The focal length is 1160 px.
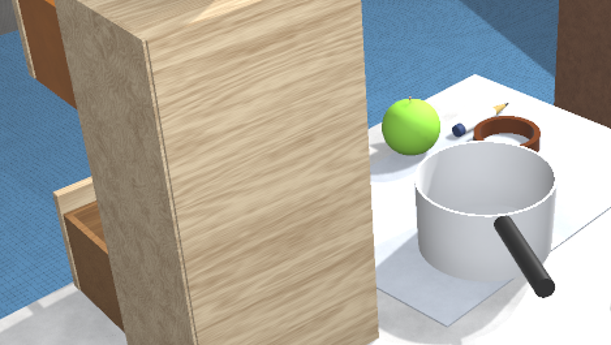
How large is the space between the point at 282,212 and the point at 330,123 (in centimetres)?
9.9

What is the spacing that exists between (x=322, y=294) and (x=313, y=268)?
0.039 m

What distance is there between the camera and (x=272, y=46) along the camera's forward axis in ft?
3.408

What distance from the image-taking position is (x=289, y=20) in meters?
1.039

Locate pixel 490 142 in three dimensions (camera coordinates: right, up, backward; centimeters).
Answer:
(23.1, 3.8, -144.8)

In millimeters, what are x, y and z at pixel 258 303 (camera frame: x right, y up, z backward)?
(-47, -131, -1155)

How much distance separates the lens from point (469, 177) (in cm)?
147.5

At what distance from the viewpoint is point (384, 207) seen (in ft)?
4.958

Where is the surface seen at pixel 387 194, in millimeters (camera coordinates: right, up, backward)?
(109, -29, -1537)

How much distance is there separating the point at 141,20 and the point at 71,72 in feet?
0.505

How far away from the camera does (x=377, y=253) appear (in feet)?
4.680

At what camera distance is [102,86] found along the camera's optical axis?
1.068 meters

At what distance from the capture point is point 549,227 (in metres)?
1.364

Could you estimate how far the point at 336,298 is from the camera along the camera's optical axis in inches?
48.18

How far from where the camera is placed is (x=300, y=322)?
120.3 cm
